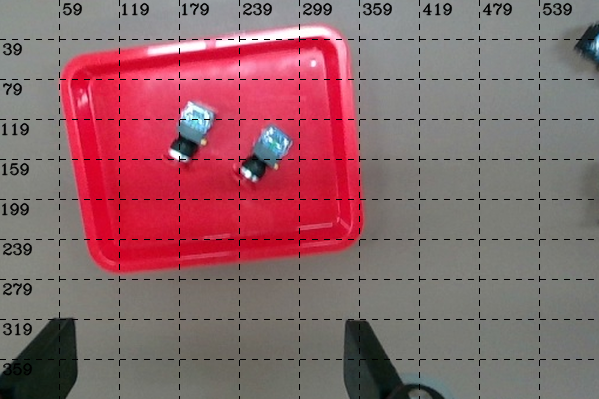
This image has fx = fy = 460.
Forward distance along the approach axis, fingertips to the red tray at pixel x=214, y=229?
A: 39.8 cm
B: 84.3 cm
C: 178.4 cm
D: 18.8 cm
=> A: 39.8 cm
